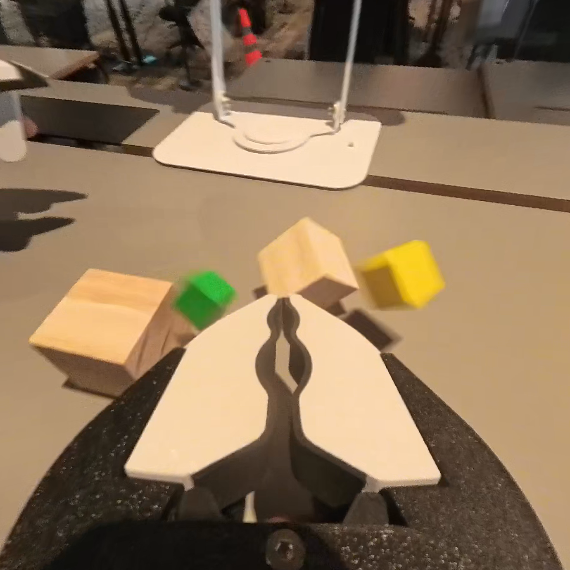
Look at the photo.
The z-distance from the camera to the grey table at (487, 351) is 200 millimetres.
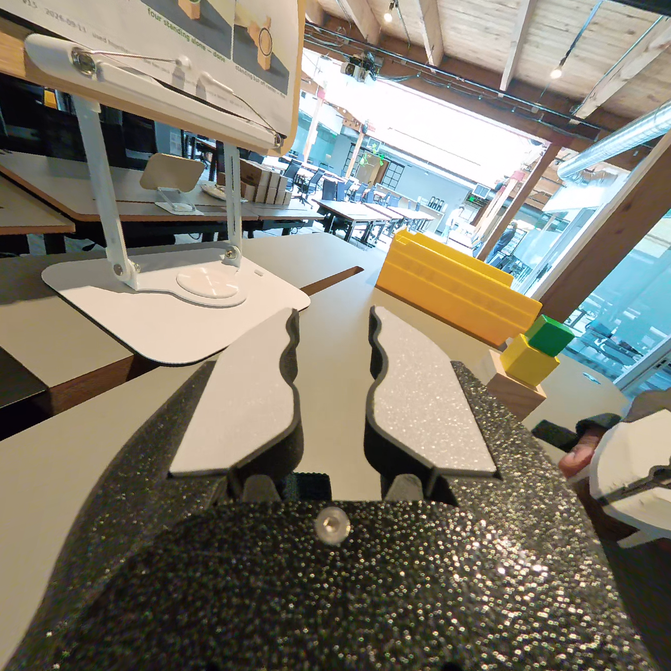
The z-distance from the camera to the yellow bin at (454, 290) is 514 millimetres.
